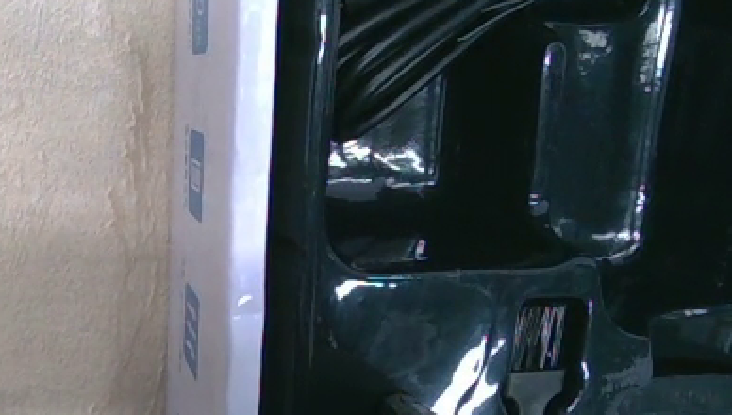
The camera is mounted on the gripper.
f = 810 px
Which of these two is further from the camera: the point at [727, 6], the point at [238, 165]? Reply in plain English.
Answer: Checking the point at [727, 6] against the point at [238, 165], the farther from the camera turns out to be the point at [727, 6].
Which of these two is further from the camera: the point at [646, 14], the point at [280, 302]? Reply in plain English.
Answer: Checking the point at [646, 14] against the point at [280, 302], the farther from the camera turns out to be the point at [646, 14].
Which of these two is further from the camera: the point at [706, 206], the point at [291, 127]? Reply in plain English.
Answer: Checking the point at [706, 206] against the point at [291, 127], the farther from the camera turns out to be the point at [706, 206].
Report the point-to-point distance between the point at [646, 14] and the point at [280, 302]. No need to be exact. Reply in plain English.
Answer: The point at [646, 14] and the point at [280, 302] are 9 centimeters apart.
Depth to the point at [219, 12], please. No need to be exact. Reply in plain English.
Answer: From where the picture was taken, the point at [219, 12] is about 12 centimeters away.
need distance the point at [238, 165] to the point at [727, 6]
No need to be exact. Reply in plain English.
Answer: Taking depth into account, the point at [238, 165] and the point at [727, 6] are 11 centimeters apart.
